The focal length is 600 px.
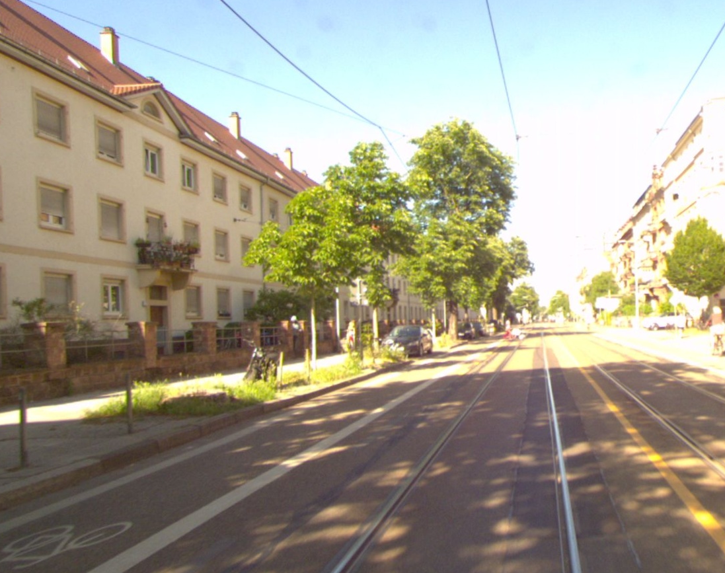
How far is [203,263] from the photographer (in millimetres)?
32337

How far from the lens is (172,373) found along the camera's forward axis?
60.7 ft

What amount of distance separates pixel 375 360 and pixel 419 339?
18.8 feet

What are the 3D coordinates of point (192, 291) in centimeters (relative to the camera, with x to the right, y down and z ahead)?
(-735, 33, 3168)

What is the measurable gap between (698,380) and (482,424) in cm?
677

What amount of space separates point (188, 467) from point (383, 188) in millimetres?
16103

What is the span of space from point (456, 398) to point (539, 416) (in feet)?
10.7

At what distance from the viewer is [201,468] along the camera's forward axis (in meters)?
8.22

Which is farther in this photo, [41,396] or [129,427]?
[41,396]

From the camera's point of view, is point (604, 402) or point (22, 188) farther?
point (22, 188)

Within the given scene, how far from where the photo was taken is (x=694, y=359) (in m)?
17.8

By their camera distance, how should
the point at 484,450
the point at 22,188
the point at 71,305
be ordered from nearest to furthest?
1. the point at 484,450
2. the point at 22,188
3. the point at 71,305

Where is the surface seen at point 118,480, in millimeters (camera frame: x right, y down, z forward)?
(-2748, 2363, 8167)

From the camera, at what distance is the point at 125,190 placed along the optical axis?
90.1ft

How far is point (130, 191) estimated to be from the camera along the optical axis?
1094 inches

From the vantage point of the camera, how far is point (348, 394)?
50.3ft

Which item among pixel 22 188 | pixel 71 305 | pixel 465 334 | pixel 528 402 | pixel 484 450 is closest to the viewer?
pixel 484 450

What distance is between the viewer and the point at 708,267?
41871 millimetres

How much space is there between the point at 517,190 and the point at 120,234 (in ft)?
79.2

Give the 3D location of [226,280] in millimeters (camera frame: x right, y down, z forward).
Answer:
(-6374, -181, 34387)

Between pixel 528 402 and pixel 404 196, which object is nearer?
pixel 528 402

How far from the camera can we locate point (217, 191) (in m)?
34.4

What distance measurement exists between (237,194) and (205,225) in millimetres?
3827
